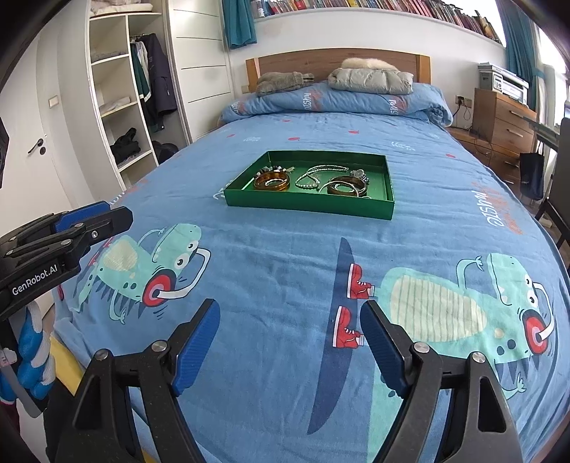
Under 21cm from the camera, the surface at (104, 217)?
Yes.

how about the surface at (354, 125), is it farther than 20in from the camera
Yes.

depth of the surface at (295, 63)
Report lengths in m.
The camera is 1.378m from the surface at (295, 63).

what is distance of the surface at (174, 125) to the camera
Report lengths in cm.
Roughly 136.4cm.

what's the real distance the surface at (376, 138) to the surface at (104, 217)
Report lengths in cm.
82.5cm

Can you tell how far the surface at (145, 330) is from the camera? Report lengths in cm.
23.2cm.

